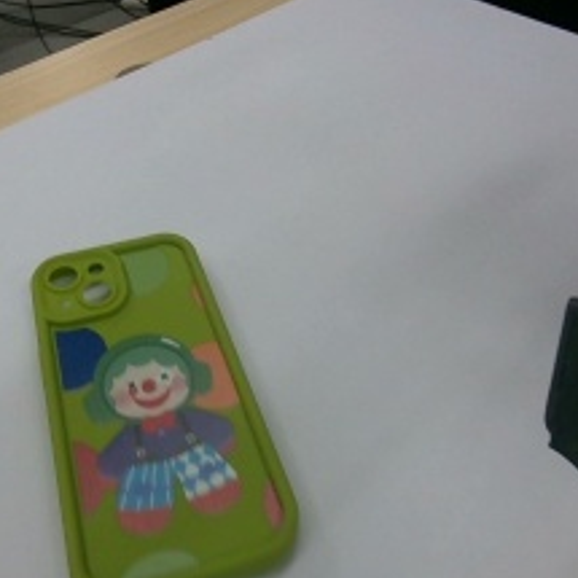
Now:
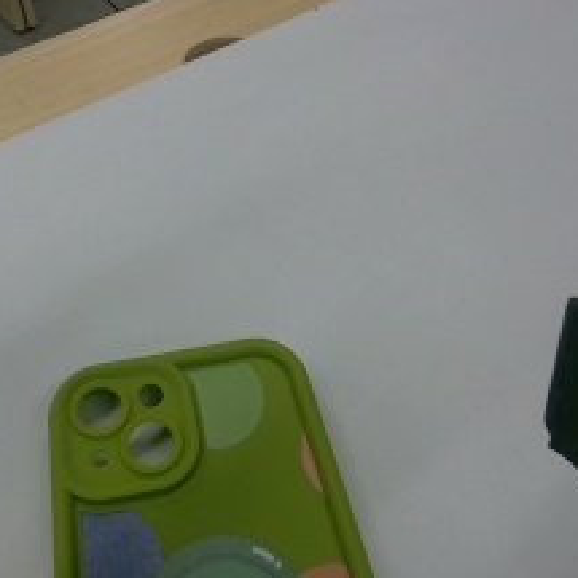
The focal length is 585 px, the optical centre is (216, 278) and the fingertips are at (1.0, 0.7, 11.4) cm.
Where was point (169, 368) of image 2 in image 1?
[108, 253]
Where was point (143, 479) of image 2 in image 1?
[94, 309]
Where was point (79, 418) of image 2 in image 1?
[50, 283]
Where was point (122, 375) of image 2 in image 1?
[76, 259]
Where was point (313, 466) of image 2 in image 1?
[200, 298]
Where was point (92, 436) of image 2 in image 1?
[59, 291]
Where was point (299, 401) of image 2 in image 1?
[191, 266]
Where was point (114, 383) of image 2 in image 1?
[72, 263]
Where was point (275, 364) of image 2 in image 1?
[175, 247]
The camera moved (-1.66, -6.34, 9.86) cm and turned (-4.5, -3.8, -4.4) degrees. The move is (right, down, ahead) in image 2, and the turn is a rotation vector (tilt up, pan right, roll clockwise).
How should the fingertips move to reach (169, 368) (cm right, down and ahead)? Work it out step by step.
In image 1: (108, 253)
Lens distortion: small
With the camera's turn undone = (108, 253) rotated by (4.5, 3.8, 4.4) degrees = (151, 200)
Disparity in y = 200 − 368 = -168 px
Pixels from centre = 200 − 278 = -78 px
Depth = (focal length × move down − pixels from centre × move ahead) ÷ disparity = (585 × (-6.34) − (-78) × 9.86) ÷ (-168) = (-3708.9 − (-769.08)) ÷ (-168) = -2939.82 ÷ (-168) = 17.5 cm
Right of the camera = (x − centre x) × depth ÷ focal length = (169 − 216) × 17.5 ÷ 585 = -1.4 cm
Down from the camera = (y − centre y) × depth ÷ focal length = (368 − 278) × 17.5 ÷ 585 = 2.7 cm
From the fingertips = (right, down, depth) − fingertips = (-1.4, 2.7, 17.5) − (1.0, 0.7, 11.4) = (-2.4, 2.0, 6.1) cm
Between the fingers? no
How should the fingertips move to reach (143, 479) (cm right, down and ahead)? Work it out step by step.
In image 1: (94, 309)
Lens distortion: small
With the camera's turn undone = (94, 309) rotated by (4.5, 3.8, 4.4) degrees = (134, 255)
Disparity in y = 255 − 479 = -224 px
Pixels from centre = 255 − 278 = -23 px
Depth = (focal length × move down − pixels from centre × move ahead) ÷ disparity = (585 × (-6.34) − (-23) × 9.86) ÷ (-224) = (-3708.9 − (-226.78)) ÷ (-224) = -3482.12 ÷ (-224) = 15.5 cm
Right of the camera = (x − centre x) × depth ÷ focal length = (143 − 216) × 15.5 ÷ 585 = -1.9 cm
Down from the camera = (y − centre y) × depth ÷ focal length = (479 − 278) × 15.5 ÷ 585 = 5.3 cm
From the fingertips = (right, down, depth) − fingertips = (-1.9, 5.3, 15.5) − (1.0, 0.7, 11.4) = (-2.9, 4.6, 4.1) cm
Between the fingers? no
